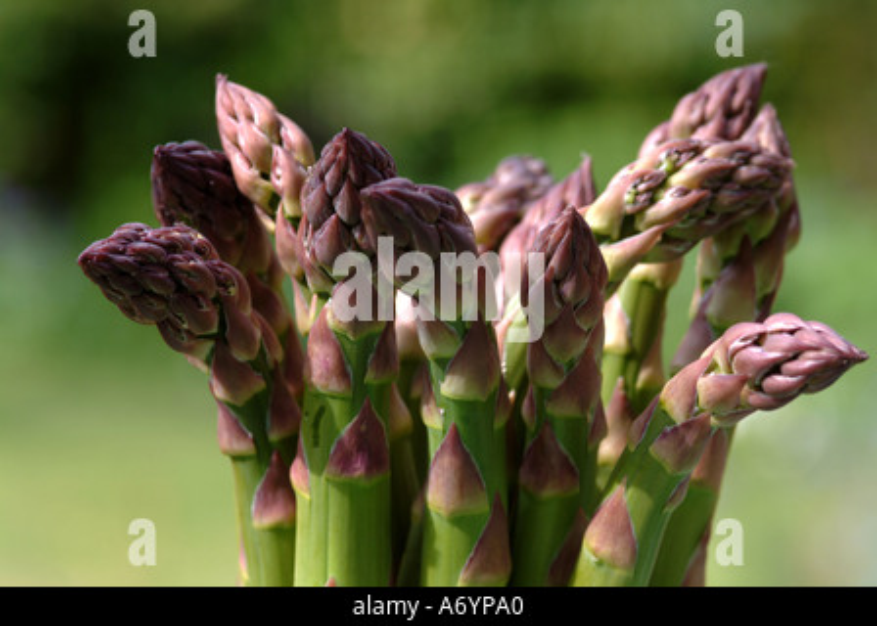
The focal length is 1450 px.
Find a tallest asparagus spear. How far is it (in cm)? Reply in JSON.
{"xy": [345, 380], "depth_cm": 25.1}
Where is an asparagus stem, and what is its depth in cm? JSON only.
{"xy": [692, 427], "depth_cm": 24.5}
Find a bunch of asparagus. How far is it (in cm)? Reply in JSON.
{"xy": [472, 341], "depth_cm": 24.4}
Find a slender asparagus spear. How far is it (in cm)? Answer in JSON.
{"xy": [715, 312], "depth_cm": 27.9}
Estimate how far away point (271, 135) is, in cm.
27.4
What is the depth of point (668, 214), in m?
0.266
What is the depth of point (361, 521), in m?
0.256
